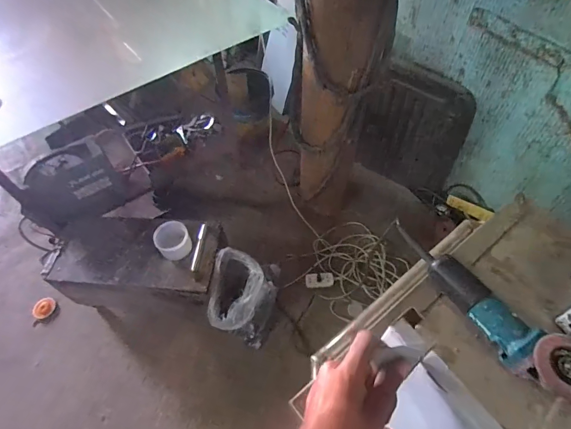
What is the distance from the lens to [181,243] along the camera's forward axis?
1231 millimetres

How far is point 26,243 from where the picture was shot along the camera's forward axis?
1.649 metres

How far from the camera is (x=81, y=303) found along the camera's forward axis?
4.549 ft

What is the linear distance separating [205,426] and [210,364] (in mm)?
201

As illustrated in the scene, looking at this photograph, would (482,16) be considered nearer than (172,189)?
Yes

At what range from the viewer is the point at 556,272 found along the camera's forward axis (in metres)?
0.696

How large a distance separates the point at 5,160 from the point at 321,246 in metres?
1.716

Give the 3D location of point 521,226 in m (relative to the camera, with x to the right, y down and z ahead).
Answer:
(0.503, 0.025, 0.757)

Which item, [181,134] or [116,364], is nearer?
[116,364]

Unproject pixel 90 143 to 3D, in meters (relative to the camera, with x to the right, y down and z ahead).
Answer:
(-0.789, -0.287, 1.438)

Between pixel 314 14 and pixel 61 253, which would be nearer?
pixel 314 14

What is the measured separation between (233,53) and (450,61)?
1368 mm

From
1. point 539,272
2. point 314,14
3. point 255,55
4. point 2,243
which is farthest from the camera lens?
point 255,55

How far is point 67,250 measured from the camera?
1311mm

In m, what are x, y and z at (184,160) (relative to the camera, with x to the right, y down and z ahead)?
(-0.492, -0.264, 1.723)

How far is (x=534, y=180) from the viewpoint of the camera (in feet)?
4.198

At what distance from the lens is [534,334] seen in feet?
1.851

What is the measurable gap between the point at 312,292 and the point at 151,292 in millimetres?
636

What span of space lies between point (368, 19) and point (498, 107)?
0.665 metres

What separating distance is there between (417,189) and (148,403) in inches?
57.75

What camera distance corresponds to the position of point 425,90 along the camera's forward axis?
1.503 meters

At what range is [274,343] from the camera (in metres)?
1.398

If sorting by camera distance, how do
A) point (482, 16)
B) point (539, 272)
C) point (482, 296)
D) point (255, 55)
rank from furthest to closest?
1. point (255, 55)
2. point (482, 16)
3. point (539, 272)
4. point (482, 296)
